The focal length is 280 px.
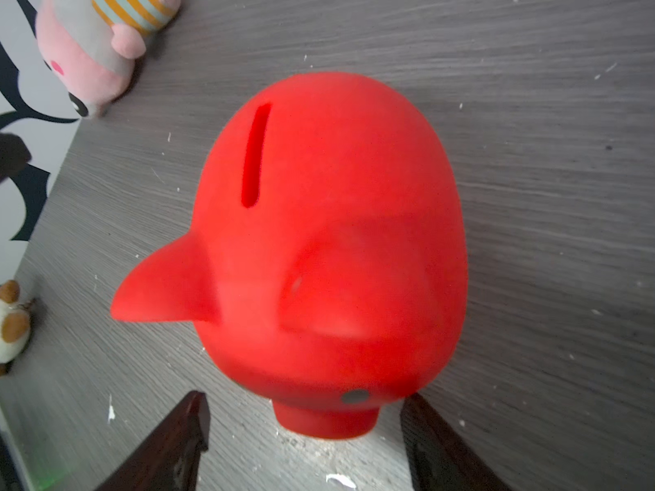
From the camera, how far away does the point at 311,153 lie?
7.7 centimetres

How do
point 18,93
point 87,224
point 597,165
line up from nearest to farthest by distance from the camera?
1. point 597,165
2. point 87,224
3. point 18,93

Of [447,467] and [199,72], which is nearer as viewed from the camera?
[447,467]

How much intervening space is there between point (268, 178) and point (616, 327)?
13.8 centimetres

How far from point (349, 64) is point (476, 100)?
0.09m

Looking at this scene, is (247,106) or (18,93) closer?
(247,106)

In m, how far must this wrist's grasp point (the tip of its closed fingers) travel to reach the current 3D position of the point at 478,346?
0.08

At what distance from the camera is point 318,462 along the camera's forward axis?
0.471ft

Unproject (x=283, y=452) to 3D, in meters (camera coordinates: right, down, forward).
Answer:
(-0.025, 0.108, 0.152)

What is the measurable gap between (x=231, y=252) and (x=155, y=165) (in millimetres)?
272

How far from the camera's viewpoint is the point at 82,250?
31.4 cm

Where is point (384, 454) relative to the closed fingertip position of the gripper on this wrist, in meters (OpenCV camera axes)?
(0.030, 0.041, 0.037)

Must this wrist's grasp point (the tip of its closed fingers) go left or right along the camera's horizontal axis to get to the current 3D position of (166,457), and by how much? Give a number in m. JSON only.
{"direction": "left", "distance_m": 0.037}

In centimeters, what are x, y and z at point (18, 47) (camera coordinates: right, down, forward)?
(-43.3, -25.8, 36.6)

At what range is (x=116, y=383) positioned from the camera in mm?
229

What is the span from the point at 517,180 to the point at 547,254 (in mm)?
35

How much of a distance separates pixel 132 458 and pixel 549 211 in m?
0.17

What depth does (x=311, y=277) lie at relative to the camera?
6.5 centimetres

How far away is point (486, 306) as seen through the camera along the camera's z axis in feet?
0.42

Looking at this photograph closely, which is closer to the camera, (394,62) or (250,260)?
(250,260)

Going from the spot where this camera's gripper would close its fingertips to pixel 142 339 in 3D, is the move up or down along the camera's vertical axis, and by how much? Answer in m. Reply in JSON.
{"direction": "down", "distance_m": 0.023}

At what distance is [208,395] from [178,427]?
0.419 feet

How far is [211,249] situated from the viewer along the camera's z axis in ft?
0.26

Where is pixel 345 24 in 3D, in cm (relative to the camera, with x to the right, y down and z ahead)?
(1.3, -15.6, 20.9)

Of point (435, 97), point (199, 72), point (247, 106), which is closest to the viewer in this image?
point (247, 106)

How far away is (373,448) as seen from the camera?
0.13 metres

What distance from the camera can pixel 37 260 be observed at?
375 mm
